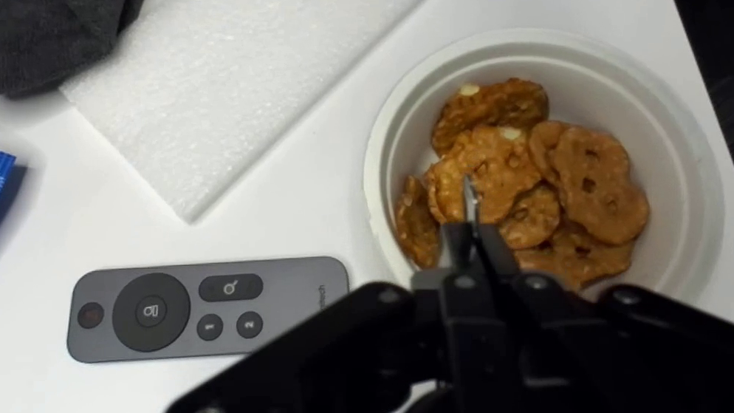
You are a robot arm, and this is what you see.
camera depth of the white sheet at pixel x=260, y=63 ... 12.3 in
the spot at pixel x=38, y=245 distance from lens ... 11.5 in
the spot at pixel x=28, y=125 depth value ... 12.3 in
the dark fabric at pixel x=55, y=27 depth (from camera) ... 11.6 in
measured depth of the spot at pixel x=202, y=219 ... 11.6 in
